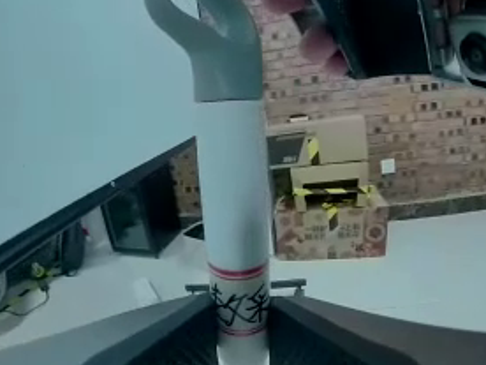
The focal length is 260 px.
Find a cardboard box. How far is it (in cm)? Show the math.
Pixel: (337, 140)
Edge pixels: (314, 119), (319, 163)
Size in the image = √((319 - 314)² + (163 - 119)²) = 44 px
Actual size ≈ 23.3 cm
Distance from the camera = focal length × actual size / size in the image = 260 × 23.3 / 44 = 137.7 cm
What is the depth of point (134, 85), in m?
0.41
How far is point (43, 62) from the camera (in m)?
0.22
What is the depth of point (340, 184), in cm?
129.2
